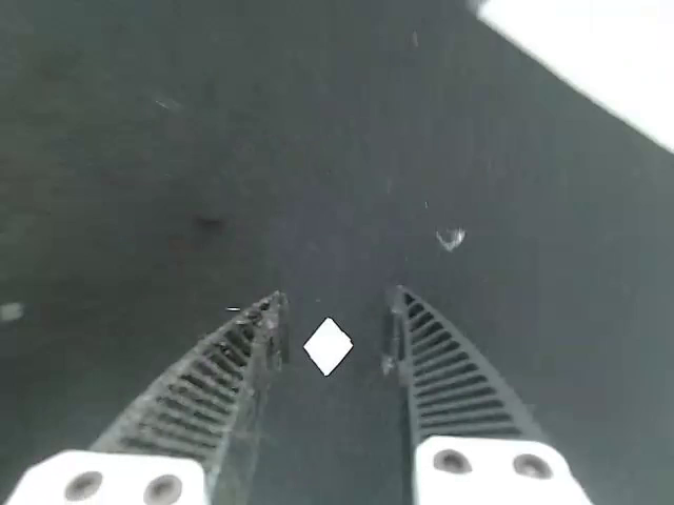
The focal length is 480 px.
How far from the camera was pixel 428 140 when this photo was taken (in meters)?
0.308

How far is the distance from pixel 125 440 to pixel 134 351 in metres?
0.155

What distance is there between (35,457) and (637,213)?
1.345 feet

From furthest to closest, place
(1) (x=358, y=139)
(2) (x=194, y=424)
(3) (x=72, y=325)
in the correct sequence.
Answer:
(1) (x=358, y=139) → (3) (x=72, y=325) → (2) (x=194, y=424)

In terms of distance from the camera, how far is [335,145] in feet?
0.929

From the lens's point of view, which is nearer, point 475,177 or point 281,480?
point 281,480

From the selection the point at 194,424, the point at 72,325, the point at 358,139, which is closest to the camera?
the point at 194,424

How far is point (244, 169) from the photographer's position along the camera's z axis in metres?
0.260

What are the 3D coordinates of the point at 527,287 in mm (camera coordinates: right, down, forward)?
(130, 27, 318)

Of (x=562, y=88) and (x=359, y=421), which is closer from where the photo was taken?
(x=359, y=421)

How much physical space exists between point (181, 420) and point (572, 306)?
0.308 metres

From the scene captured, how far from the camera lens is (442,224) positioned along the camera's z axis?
0.303 m

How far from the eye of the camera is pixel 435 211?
30.3 cm

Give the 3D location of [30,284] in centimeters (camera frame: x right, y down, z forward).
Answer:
(-13.4, 1.7, 21.4)

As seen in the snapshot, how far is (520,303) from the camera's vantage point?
1.033 ft

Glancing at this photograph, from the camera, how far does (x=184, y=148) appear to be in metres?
0.250

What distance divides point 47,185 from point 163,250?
0.194 ft

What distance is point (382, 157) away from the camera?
294 mm

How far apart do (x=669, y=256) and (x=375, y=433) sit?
0.274 meters

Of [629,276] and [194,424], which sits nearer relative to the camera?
[194,424]

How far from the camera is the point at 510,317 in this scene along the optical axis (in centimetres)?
31.0

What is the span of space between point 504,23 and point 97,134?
0.291 metres

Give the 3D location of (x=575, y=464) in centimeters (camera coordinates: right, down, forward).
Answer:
(15.8, 14.0, 30.8)
